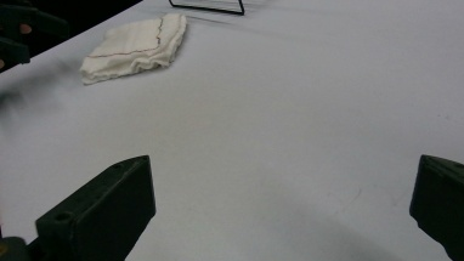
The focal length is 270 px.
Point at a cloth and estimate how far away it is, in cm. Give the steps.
Location: (136, 46)
Edges: (84, 60), (183, 36)
Span in the image = √((183 - 84)² + (60 - 36)²) = 102 px
True span ≈ 14.6 cm
Depth = focal length · true span / span in the image = 270 · 14.6 / 102 = 38.6 cm
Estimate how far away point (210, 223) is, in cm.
16.2
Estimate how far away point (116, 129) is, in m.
0.26
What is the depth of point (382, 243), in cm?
13.0
